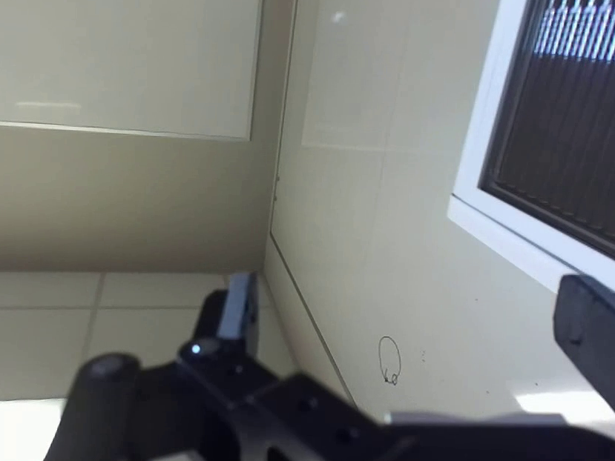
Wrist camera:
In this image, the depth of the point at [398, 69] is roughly 140 centimeters.
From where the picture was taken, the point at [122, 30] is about 249 centimeters away.
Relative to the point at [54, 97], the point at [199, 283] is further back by 47 centimeters.
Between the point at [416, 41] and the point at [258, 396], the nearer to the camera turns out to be the point at [258, 396].
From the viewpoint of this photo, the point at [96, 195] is 278 centimeters away.
